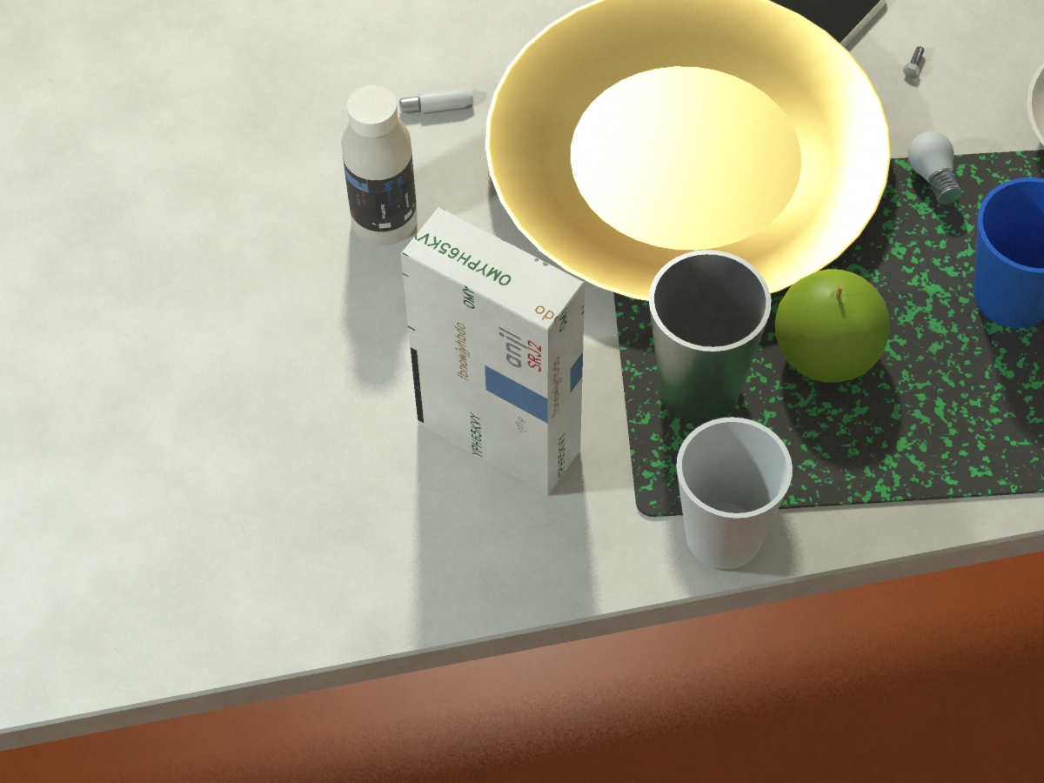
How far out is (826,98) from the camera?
4.678ft

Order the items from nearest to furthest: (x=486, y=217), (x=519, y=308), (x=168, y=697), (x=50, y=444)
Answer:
(x=519, y=308), (x=168, y=697), (x=50, y=444), (x=486, y=217)

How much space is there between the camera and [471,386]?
1.234 m

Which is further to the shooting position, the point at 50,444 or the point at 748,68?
the point at 748,68

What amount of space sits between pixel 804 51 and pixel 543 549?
407 mm

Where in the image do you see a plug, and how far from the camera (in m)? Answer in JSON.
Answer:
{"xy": [438, 101], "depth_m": 1.433}

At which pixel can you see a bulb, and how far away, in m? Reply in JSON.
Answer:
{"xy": [935, 164], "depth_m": 1.382}

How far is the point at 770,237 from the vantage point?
137.5 cm

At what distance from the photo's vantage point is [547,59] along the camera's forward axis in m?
1.439

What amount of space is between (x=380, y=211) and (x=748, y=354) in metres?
0.264

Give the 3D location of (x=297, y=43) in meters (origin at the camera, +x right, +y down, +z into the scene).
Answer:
(-0.155, -0.240, 1.476)

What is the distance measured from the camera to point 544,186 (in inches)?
54.81

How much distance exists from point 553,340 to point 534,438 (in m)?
0.104

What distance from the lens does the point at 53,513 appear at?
128.5 centimetres

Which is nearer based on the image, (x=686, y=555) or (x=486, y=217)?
(x=686, y=555)

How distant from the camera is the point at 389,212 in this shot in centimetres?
135.7

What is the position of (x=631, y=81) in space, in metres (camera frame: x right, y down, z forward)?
(0.074, -0.210, 1.447)

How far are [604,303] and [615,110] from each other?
0.151 meters

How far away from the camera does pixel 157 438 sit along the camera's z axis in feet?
4.304
